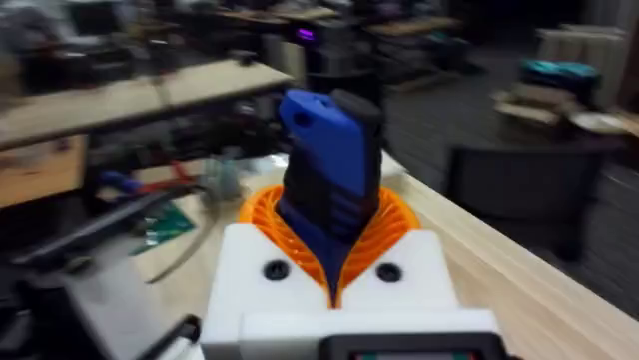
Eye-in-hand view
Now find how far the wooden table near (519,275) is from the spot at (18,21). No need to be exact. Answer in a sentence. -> From the spot at (18,21) to the wooden table near (519,275) it is 4.5m.
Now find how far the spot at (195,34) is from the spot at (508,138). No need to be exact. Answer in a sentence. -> From the spot at (508,138) to the spot at (195,34) it is 4.1m.
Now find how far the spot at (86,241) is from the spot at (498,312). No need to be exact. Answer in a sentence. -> From the spot at (498,312) to the spot at (86,241) it is 0.6m.
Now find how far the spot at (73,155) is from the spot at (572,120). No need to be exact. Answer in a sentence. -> From the spot at (572,120) to the spot at (73,155) it is 3.2m.
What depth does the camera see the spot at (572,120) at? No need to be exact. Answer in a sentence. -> Looking through the camera, the spot at (572,120) is about 2.7m away.
